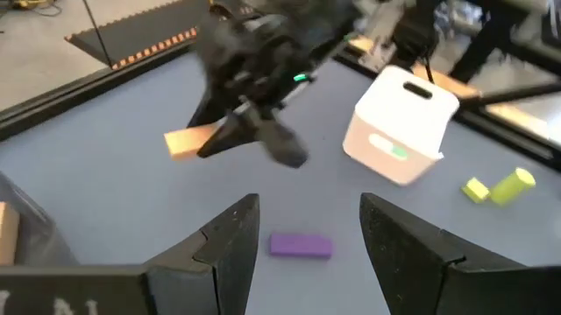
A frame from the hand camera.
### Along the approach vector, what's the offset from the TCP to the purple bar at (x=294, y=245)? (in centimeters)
18 centimeters

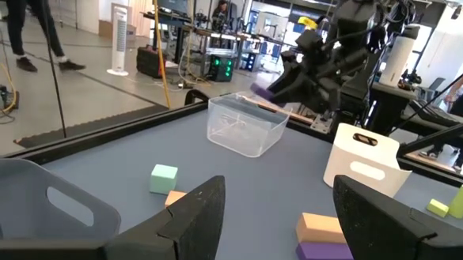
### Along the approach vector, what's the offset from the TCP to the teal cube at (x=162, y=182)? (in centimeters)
21 centimeters

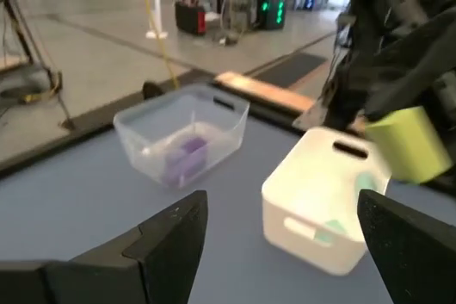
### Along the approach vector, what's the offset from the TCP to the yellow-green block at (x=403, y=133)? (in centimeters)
3 centimeters

